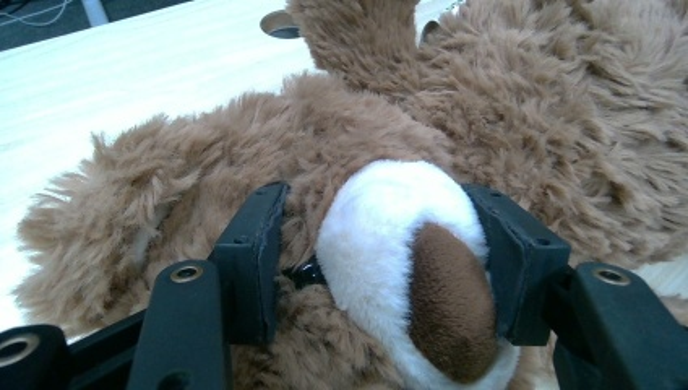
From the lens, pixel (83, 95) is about 25 centimetres away.
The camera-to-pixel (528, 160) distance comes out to 12 centimetres.
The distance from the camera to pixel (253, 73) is 27 centimetres.
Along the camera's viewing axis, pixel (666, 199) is 11 centimetres out.
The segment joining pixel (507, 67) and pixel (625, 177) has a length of 6 centimetres.
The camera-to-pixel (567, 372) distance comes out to 7 centimetres.
